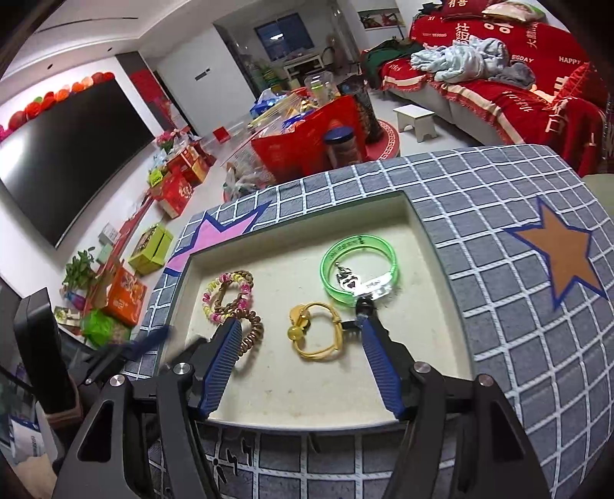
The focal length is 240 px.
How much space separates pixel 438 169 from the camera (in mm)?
277

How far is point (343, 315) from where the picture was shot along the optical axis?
204mm

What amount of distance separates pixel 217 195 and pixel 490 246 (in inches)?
80.38

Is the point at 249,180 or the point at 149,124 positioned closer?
the point at 249,180

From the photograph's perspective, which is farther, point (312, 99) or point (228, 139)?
point (312, 99)

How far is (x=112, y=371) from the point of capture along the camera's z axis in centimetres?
13.9

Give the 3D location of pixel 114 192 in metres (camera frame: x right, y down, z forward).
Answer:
(-1.796, -0.680, 1.687)

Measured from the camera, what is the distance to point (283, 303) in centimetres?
23.8

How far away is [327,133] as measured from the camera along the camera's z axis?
61.5 cm

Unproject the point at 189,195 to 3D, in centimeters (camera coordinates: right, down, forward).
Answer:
(-113.0, -67.8, 215.8)

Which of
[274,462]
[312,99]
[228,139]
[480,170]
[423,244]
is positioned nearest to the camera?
[274,462]

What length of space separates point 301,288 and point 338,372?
3.77 inches

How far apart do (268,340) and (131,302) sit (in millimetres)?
1530

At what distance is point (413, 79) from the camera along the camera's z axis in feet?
3.793

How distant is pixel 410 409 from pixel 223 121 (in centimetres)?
495.5

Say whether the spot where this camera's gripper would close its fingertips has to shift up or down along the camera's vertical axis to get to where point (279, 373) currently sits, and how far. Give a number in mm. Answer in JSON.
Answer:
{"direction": "down", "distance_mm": 61}

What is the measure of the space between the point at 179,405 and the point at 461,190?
13.07 inches

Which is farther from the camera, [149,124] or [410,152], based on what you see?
[149,124]

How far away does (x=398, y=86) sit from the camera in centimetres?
143.8

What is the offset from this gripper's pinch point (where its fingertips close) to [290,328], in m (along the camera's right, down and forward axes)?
(-0.010, 0.021, 0.073)

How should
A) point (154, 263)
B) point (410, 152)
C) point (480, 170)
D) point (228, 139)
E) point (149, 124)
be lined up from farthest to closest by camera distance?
point (149, 124) > point (154, 263) > point (410, 152) > point (228, 139) > point (480, 170)

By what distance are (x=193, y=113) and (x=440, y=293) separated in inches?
196.93

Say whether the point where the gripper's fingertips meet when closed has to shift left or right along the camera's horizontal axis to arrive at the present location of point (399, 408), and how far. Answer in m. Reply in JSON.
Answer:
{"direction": "right", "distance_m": 0.032}

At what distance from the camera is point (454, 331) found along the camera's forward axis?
14.5 cm

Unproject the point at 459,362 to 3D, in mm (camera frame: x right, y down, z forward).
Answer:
(117, 74, 133)

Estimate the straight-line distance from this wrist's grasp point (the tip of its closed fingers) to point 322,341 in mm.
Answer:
76

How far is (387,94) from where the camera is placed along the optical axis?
209.4 cm
